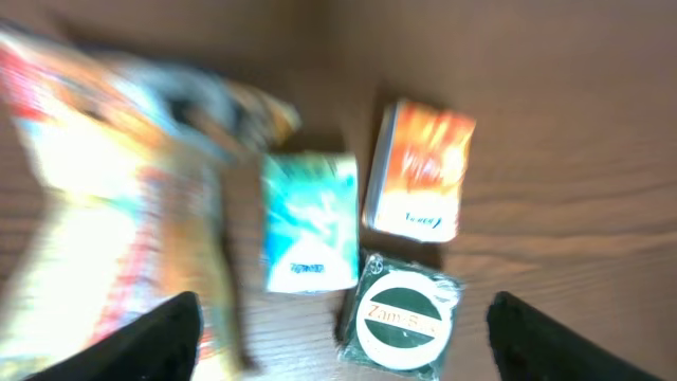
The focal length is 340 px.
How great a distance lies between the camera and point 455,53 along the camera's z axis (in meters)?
0.238

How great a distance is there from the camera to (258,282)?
0.209 m

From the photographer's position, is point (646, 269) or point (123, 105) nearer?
point (123, 105)

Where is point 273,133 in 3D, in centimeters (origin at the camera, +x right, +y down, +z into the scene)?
(-3.4, -2.9, 17.2)

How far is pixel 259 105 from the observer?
16.9 cm

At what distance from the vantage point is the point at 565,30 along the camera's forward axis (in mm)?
257

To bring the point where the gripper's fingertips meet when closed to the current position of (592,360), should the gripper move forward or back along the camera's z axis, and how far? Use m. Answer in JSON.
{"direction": "back", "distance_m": 0.037}

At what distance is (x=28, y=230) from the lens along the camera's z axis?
18.4 cm

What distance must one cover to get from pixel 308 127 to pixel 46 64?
0.128m

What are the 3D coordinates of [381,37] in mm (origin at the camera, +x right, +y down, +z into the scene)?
(27, -102, 227)

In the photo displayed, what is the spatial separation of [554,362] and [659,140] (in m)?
0.315

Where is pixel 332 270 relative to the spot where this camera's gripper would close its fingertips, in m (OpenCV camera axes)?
(-0.004, 0.010, 0.096)

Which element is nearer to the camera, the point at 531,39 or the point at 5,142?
the point at 5,142

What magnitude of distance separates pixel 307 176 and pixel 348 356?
104 millimetres

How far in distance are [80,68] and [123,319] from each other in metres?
0.110

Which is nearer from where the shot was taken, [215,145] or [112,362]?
[112,362]

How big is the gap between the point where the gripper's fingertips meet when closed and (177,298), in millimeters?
42

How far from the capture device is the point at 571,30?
0.848 ft

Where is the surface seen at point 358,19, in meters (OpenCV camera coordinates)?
(0.011, -0.112, 0.223)

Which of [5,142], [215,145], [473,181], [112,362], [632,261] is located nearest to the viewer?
[112,362]

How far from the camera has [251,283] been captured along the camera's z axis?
208 millimetres

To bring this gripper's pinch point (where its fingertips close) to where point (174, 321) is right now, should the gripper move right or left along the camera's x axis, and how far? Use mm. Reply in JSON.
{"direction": "left", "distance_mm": 40}

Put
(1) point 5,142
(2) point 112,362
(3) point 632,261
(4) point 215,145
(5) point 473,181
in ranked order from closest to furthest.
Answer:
1. (2) point 112,362
2. (4) point 215,145
3. (1) point 5,142
4. (5) point 473,181
5. (3) point 632,261

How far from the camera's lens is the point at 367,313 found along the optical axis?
19.7cm

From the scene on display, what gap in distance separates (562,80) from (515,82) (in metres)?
0.041

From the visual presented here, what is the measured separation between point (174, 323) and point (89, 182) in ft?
0.384

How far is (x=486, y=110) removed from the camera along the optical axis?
0.243 m
